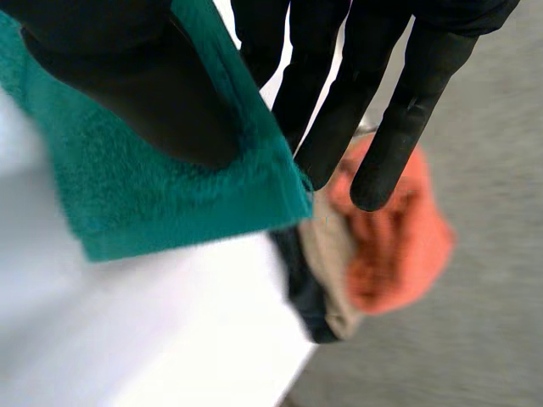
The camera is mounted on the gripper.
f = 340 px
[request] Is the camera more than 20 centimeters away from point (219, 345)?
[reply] Yes
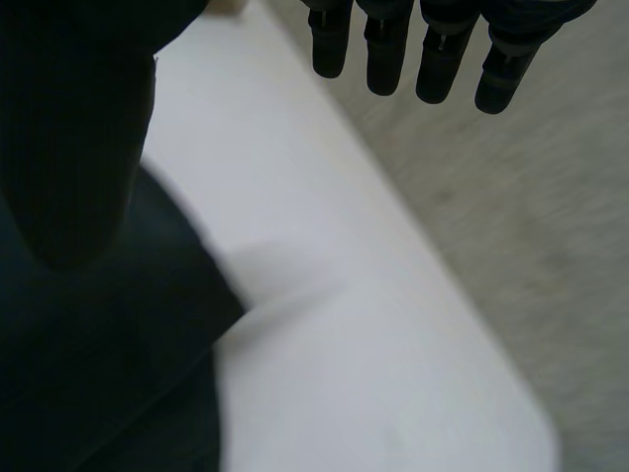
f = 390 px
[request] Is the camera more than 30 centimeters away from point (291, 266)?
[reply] Yes
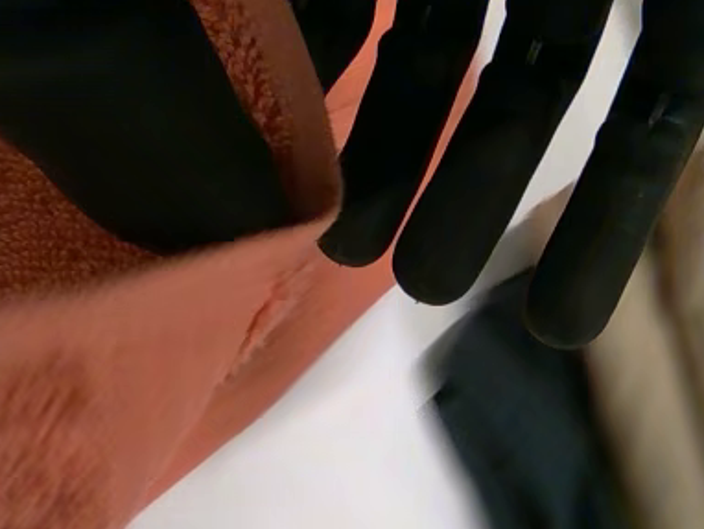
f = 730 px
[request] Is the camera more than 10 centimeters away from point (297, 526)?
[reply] Yes
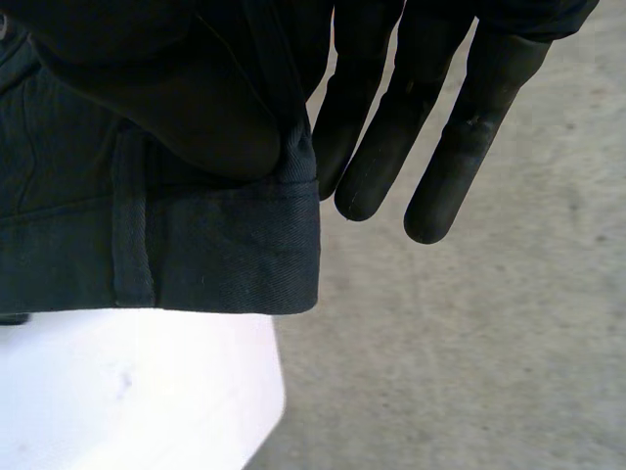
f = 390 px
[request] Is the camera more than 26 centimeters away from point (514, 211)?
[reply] Yes
